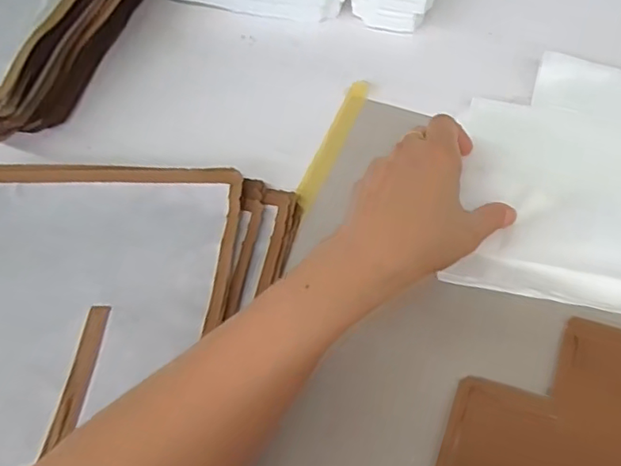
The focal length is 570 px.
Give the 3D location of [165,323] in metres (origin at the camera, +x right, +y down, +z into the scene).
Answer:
(-0.083, 0.053, 0.389)

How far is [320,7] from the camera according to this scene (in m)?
0.47

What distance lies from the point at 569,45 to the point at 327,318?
0.30 m

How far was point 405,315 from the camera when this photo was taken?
14.29 inches

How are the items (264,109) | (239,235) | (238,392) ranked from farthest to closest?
1. (264,109)
2. (239,235)
3. (238,392)

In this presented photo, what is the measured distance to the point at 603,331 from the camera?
327mm

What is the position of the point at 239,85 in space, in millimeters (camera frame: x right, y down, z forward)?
(-53, -121, 479)

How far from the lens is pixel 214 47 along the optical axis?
498 millimetres

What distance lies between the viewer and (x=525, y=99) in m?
0.41

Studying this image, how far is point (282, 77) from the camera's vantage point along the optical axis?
470 mm

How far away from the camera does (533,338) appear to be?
0.34 meters

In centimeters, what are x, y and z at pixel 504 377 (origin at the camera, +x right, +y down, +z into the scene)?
(11.8, 8.8, 33.7)

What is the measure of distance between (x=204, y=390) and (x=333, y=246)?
8.6 cm

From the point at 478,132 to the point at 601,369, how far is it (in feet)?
0.59

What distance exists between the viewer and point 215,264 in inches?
15.63

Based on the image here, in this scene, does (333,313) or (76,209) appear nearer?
(333,313)

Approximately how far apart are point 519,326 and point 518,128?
0.472 feet

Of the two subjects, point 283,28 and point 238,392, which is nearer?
point 238,392

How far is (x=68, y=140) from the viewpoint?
0.50 meters

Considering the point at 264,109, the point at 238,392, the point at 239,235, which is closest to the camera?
the point at 238,392

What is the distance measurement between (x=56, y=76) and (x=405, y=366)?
13.35 inches

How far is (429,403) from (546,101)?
0.23 meters
